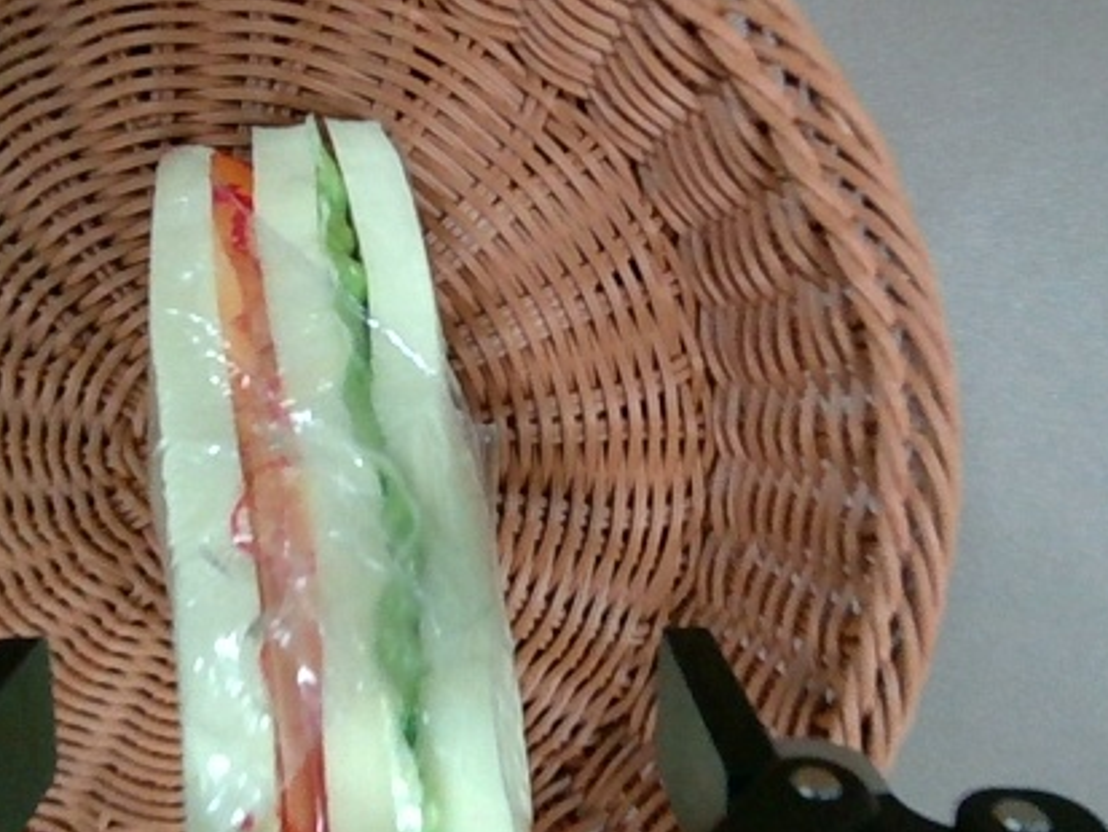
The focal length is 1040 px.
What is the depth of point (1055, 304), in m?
0.245
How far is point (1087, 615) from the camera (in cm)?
25.6
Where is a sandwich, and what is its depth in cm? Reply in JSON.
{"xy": [347, 677], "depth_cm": 14.8}
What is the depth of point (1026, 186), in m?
0.240
